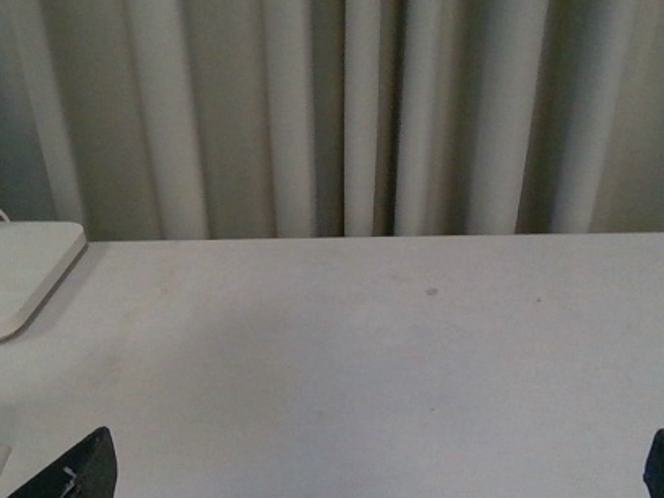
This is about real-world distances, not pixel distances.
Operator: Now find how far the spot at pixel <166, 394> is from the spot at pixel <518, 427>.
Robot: Approximately 19.9 cm
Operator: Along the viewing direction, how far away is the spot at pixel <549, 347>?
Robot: Approximately 40.8 cm
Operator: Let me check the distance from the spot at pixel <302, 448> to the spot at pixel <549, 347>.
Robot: Approximately 17.7 cm
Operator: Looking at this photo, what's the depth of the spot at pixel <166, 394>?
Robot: Approximately 37.0 cm
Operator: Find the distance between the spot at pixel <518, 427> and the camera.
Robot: Approximately 34.2 cm
